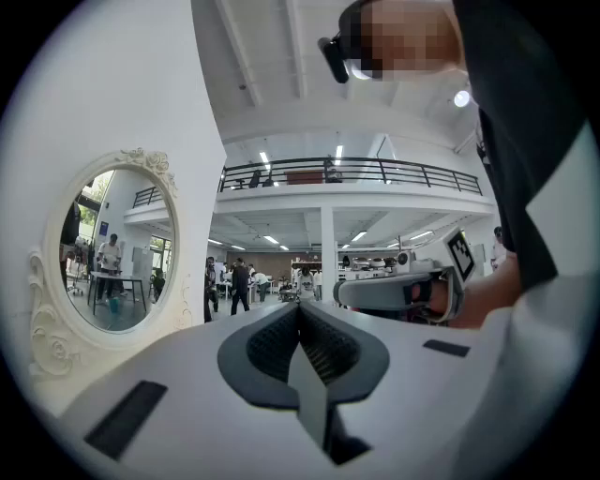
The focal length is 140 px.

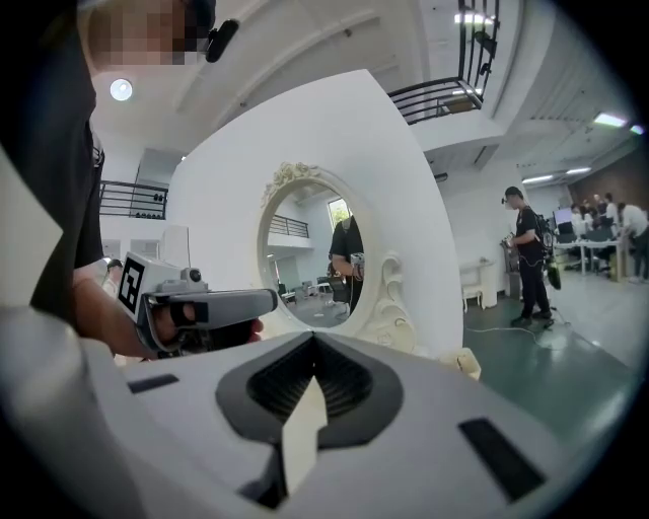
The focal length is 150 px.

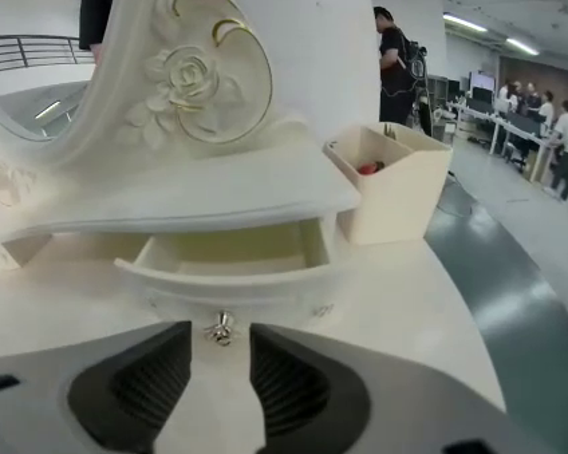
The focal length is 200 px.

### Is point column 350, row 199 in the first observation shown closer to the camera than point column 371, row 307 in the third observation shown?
no

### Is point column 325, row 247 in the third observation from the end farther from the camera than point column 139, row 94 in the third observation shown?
yes

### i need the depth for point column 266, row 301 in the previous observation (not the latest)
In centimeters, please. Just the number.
14

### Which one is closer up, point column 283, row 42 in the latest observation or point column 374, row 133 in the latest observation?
point column 283, row 42 in the latest observation

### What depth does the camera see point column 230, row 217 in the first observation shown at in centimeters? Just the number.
312

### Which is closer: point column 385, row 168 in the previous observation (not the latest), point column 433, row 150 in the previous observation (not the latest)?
point column 385, row 168 in the previous observation (not the latest)

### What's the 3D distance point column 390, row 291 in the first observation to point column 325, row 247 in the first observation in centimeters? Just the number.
223

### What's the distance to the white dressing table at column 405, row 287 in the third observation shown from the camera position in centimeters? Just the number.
19

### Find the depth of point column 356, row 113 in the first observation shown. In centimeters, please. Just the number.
261

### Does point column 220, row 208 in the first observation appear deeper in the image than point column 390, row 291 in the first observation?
yes

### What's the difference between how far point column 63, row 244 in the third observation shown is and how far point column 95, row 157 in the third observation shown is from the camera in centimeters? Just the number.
4

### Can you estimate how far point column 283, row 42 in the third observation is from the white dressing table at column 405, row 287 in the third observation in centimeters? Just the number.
28

